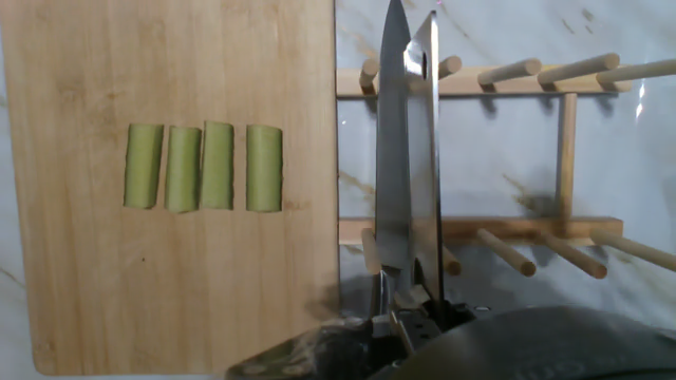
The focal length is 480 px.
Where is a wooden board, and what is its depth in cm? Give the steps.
Location: (167, 293)
Endpoints: (17, 187), (336, 183)
Size in the image = √((336 − 17)² + (187 − 183)²) = 319 px
Actual size ≈ 23.4 cm
Depth = focal length × actual size ÷ size in the image = 480 × 23.4 ÷ 319 = 35.2 cm
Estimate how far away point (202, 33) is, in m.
0.338
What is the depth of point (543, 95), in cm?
36.2
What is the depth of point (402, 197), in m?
0.339
